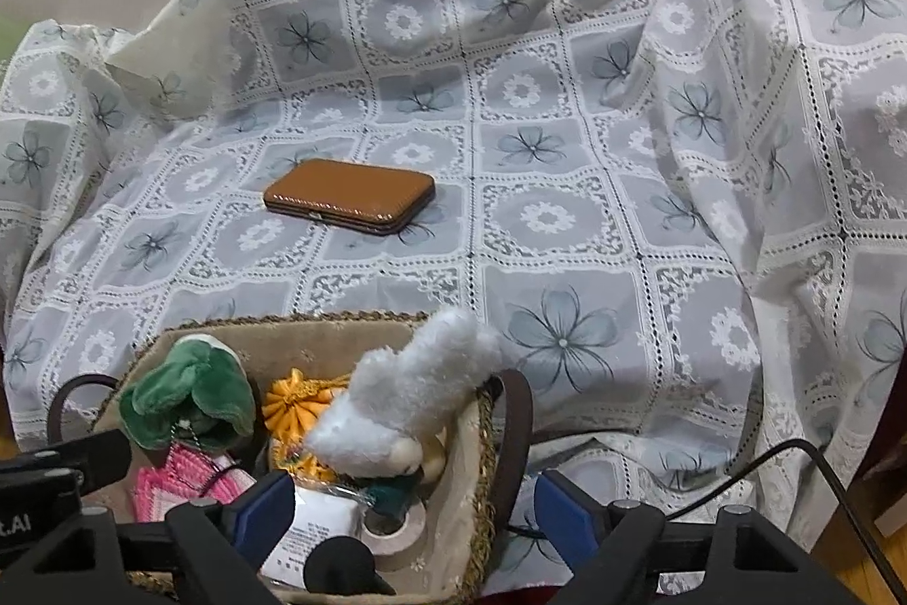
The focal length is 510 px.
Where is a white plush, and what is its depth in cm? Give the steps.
Location: (403, 395)
Opposite edges: (341, 472), (470, 313)
Size in pixels = √((470 − 341)² + (472 − 313)²) = 205 px
True size ≈ 10.3 cm
Depth = focal length × true size / size in pixels = 510 × 10.3 / 205 = 25.6 cm
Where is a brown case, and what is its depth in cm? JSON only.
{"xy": [369, 199], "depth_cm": 40.0}
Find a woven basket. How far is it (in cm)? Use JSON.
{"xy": [474, 463], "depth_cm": 23.5}
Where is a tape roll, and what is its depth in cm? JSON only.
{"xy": [388, 548], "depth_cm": 26.6}
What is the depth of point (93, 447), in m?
0.137
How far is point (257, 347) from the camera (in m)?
0.326
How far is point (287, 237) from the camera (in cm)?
40.7
